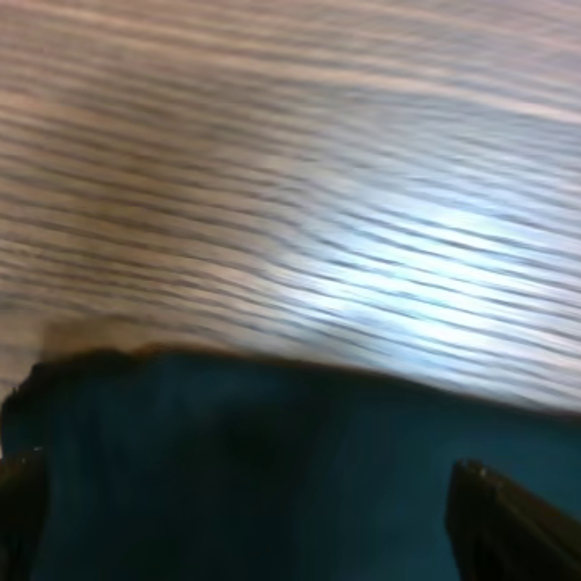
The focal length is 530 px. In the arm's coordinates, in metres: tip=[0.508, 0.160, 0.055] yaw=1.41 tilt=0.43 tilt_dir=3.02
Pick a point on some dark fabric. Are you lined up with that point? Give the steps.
Dark fabric: at (255, 470)
Spot straight below the gripper: (252, 401)
Error right in the image ~ 0.002 m
Error up in the image ~ -0.022 m
Image right, in the arm's axes = (cos(yaw), sin(yaw)) = (cos(1.41), sin(1.41)) = (0.160, 0.987)
Image up, in the arm's axes = (-sin(yaw), cos(yaw)) = (-0.987, 0.160)
Move = error right * image right + error up * image up = 0.002 * (0.160, 0.987) + (-0.022) * (-0.987, 0.160) = (0.022, -0.002) m
Goal = tip + move = (0.508, 0.160) + (0.022, -0.002) = (0.530, 0.158) m
Length of the move = sqrt(0.022**2 + (-0.002)**2) = 0.022 m
Lined up (within 0.02 m)? 0.022 >= 0.02, so no
